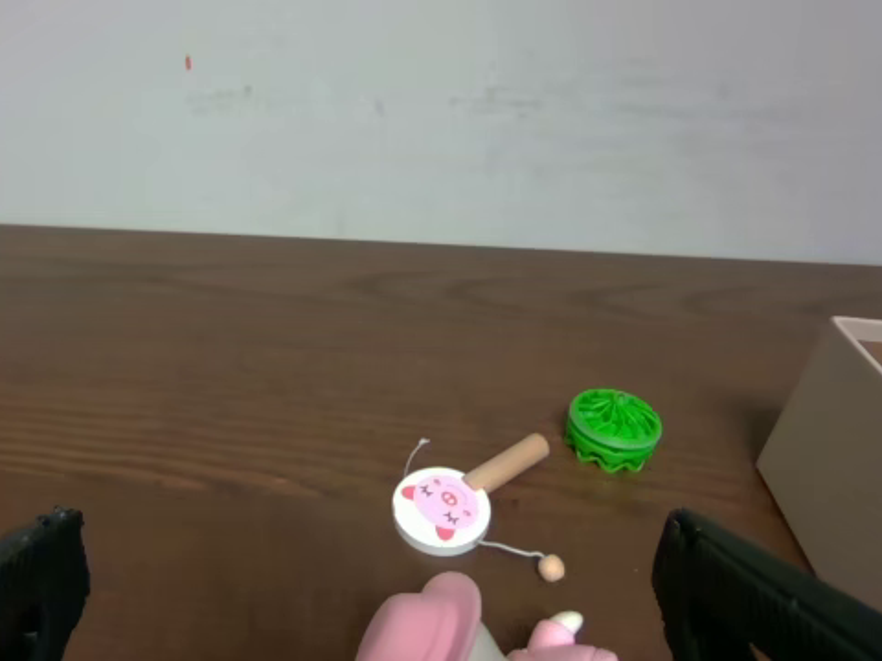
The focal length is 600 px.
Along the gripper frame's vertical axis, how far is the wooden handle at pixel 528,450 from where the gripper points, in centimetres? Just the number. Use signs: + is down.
13.7
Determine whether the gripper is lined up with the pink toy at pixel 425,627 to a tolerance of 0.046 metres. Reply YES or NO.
NO
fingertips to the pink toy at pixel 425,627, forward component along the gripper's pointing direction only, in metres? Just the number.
0.067
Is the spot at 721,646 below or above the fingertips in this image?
below
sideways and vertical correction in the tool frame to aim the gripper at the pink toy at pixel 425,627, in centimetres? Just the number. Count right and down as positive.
[2.1, 10.8]
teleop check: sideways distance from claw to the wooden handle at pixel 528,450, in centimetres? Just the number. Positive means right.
9.3
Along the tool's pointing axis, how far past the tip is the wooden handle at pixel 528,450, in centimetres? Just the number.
20.4
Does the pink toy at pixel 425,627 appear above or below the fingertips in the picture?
below
